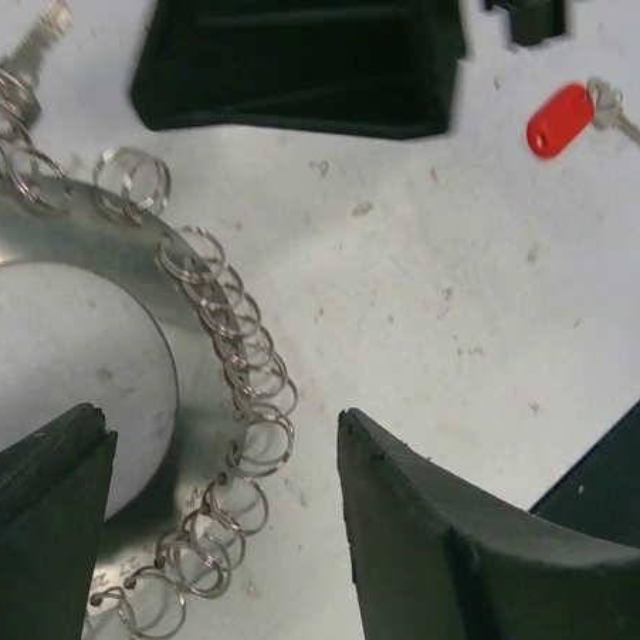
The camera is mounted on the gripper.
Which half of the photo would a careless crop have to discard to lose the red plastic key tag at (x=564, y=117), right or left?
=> right
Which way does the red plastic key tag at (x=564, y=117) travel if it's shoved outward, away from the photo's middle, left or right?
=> right
